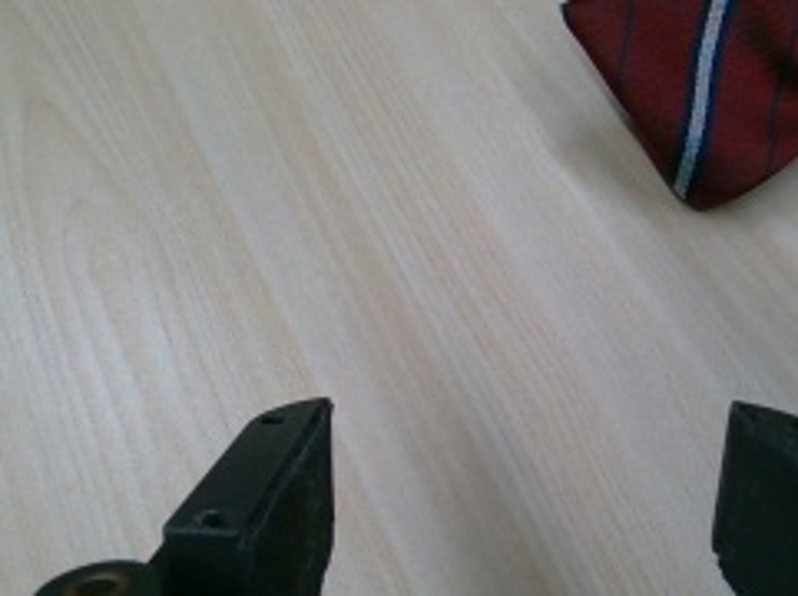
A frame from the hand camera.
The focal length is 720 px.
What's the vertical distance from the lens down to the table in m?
0.168
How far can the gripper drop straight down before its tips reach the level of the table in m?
0.057
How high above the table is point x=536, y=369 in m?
0.000
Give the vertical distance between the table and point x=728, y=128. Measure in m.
0.017
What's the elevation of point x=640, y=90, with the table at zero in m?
0.020
